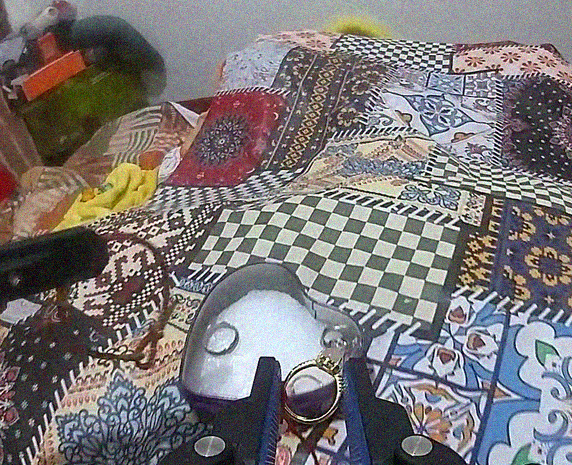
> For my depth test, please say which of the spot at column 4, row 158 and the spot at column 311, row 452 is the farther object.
spot at column 4, row 158
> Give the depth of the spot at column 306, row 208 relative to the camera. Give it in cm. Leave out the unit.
32.6
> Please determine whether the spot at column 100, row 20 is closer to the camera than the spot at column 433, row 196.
no
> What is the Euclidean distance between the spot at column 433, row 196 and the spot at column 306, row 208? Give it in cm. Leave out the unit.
10.8
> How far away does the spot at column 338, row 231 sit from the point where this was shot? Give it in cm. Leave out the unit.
30.6
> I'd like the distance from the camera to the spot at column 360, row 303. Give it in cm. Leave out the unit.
25.3
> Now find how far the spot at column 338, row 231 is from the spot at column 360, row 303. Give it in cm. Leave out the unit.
7.2
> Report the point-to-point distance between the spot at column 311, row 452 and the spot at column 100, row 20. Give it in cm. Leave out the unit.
178.3
